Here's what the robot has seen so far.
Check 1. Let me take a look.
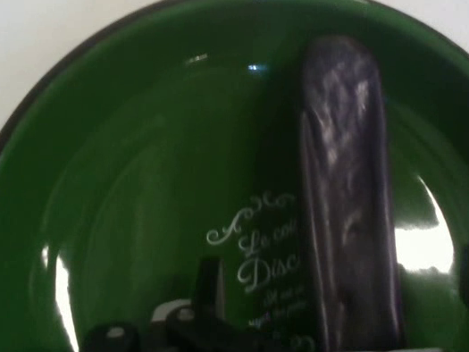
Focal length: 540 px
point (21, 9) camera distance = 9 inches
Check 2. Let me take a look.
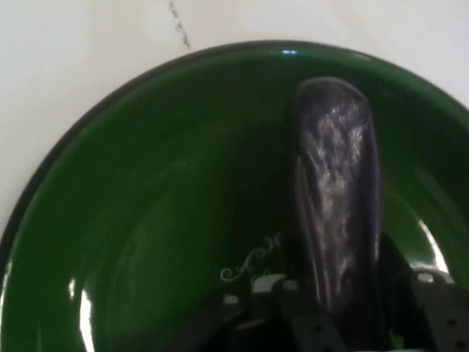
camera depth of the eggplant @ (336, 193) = 7 inches
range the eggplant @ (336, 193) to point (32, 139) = 6 inches
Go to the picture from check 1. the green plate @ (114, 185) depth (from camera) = 8 inches
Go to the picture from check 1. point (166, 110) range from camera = 9 inches
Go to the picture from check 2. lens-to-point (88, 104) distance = 10 inches
